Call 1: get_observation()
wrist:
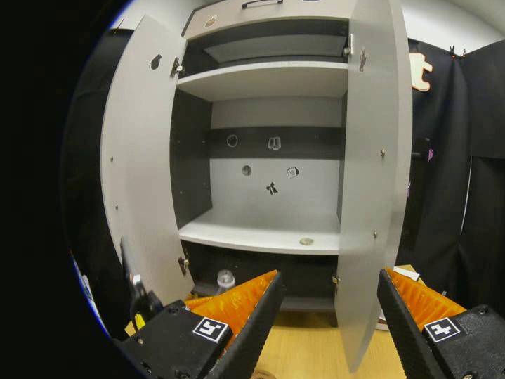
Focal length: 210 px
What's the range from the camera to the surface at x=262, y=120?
63.7 cm.
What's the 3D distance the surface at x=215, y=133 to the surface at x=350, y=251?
58.5 cm.
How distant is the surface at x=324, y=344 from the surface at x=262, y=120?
75.6 cm.
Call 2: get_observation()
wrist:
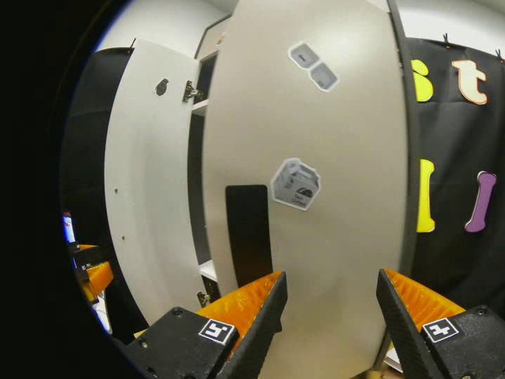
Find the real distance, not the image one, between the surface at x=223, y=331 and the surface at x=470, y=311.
11.5 cm.
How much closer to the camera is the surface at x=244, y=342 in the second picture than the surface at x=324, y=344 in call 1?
31.2 cm.
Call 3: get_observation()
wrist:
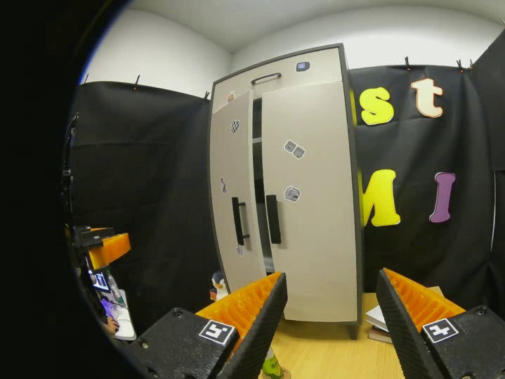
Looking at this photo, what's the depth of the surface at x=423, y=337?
4.2 cm.
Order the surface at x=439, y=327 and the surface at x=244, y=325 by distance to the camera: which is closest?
The surface at x=439, y=327.
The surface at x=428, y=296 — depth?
6.9 cm.
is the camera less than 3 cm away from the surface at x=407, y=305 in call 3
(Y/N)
N.
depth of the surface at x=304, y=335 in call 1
43.2 cm.
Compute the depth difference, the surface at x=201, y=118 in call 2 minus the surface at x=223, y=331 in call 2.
46.0 cm.
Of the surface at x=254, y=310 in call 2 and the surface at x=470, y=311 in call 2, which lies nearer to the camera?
The surface at x=470, y=311 in call 2.
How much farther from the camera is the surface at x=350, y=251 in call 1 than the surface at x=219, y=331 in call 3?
24.0 cm.
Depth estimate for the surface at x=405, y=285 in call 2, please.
9.1 cm.
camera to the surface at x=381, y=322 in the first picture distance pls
34.7 cm.
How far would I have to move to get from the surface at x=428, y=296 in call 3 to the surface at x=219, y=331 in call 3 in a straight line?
10.9 cm.
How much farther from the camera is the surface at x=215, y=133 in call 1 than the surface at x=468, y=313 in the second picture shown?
65.8 cm.
